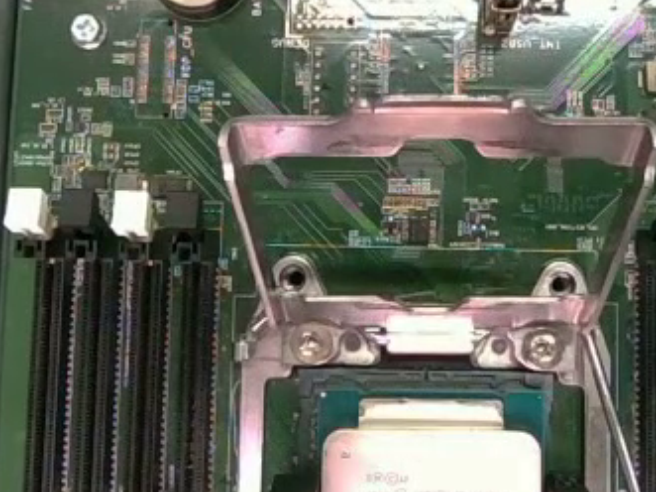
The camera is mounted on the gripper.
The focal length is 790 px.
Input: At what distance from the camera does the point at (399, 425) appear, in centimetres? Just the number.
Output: 15.5
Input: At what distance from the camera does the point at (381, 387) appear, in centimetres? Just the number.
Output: 15.9
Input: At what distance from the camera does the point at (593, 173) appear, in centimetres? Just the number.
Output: 16.2
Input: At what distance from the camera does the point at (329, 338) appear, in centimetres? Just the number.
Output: 16.0
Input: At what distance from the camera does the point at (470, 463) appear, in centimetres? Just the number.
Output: 15.2
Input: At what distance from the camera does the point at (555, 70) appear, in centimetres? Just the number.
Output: 16.3
